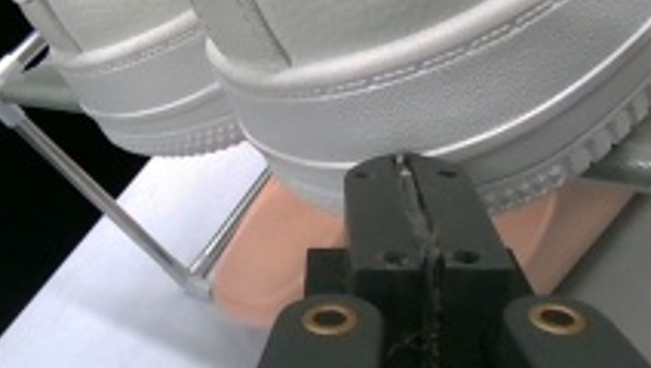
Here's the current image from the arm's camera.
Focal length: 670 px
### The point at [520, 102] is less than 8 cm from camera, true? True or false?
false

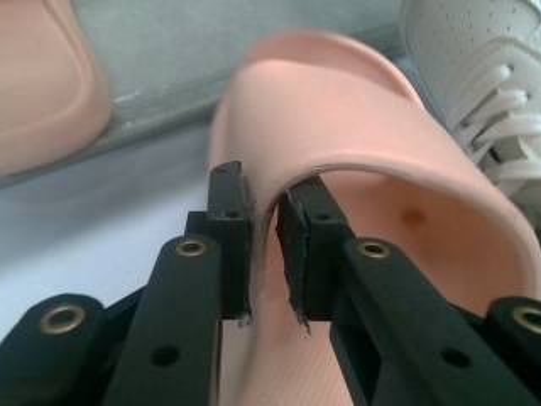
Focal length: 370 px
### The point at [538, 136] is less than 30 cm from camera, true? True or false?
true

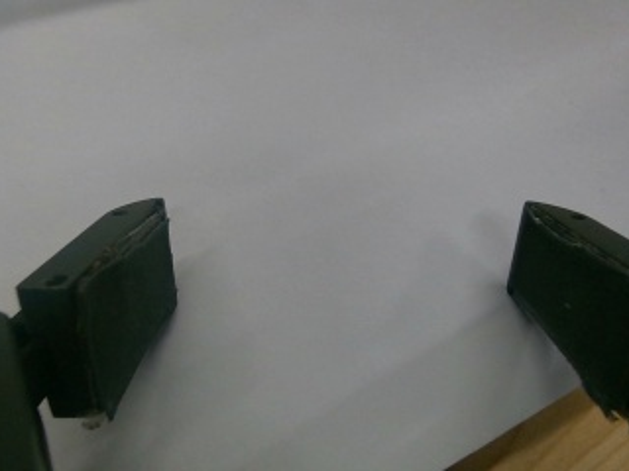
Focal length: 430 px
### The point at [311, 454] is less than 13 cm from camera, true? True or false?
true

